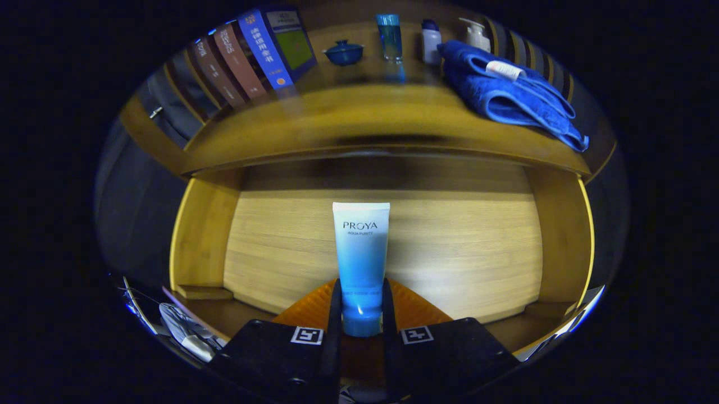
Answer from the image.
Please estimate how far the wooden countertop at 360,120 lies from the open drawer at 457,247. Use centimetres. They're about 18.8 centimetres apart.
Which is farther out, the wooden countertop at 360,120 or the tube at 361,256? The wooden countertop is deeper.
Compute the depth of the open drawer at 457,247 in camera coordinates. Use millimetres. Around 195 millimetres.
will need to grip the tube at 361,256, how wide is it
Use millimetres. About 33 millimetres.
